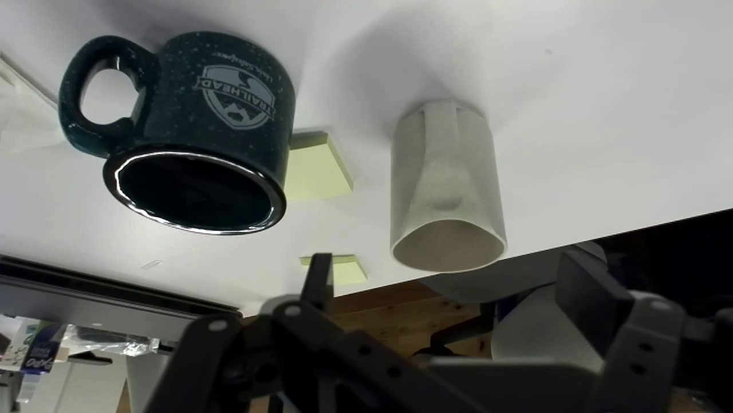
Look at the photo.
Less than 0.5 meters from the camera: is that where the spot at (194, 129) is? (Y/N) Y
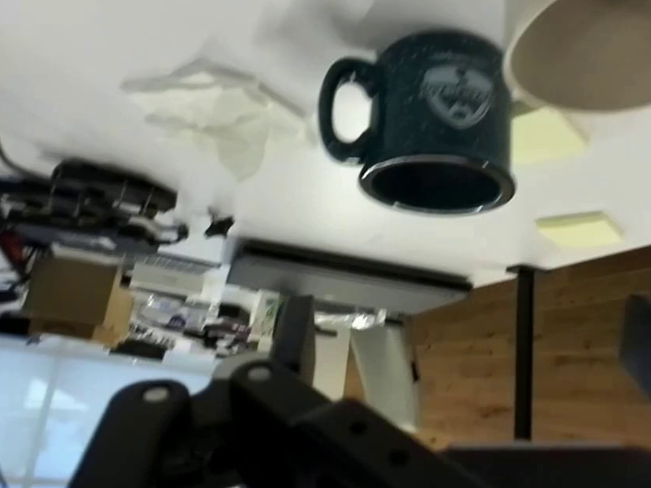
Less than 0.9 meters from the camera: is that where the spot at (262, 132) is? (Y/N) Y
